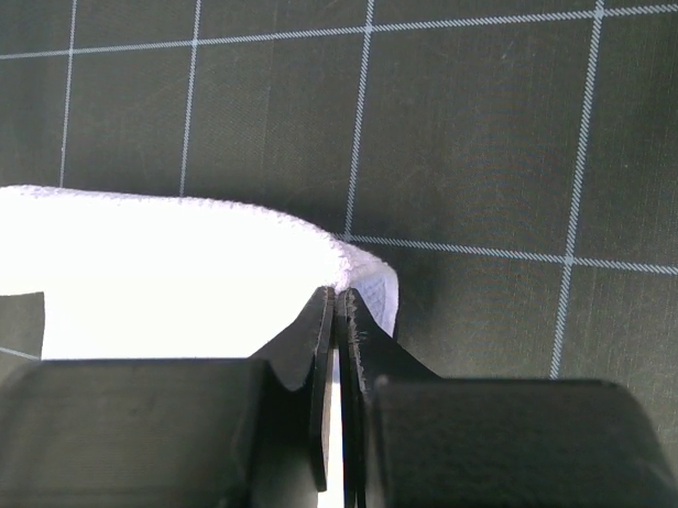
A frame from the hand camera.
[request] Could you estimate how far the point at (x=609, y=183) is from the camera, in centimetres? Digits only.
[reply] 18.2
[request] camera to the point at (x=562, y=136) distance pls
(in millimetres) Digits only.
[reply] 188
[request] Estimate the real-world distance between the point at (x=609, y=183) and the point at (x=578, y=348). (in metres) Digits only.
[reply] 0.073
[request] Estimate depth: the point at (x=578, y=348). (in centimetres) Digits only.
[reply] 18.7
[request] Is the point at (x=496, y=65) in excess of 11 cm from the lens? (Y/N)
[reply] Y
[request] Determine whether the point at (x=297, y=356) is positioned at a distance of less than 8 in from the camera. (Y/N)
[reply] Y
